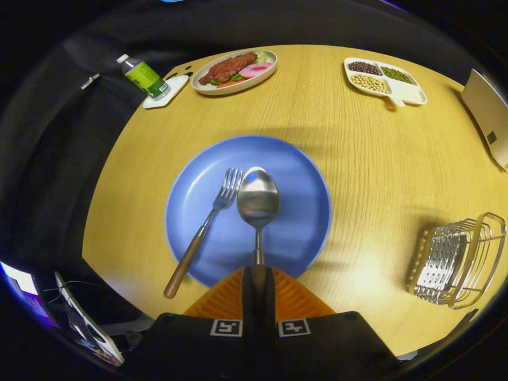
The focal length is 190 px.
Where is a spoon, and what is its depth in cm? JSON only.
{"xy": [257, 199], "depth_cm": 17.4}
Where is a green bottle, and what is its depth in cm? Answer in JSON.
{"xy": [153, 85], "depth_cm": 34.5}
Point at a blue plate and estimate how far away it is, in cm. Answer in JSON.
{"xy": [295, 234], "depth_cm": 19.9}
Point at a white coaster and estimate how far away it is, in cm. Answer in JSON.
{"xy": [176, 81], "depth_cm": 40.4}
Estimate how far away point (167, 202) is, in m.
0.224
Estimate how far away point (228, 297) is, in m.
0.096
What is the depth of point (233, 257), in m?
0.209
